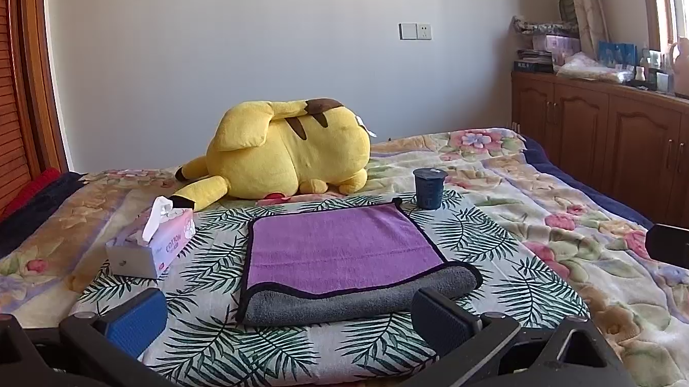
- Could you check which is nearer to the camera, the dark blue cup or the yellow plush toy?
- The dark blue cup.
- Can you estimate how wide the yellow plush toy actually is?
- About 21.1cm.
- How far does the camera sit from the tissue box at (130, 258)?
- About 51.9cm.
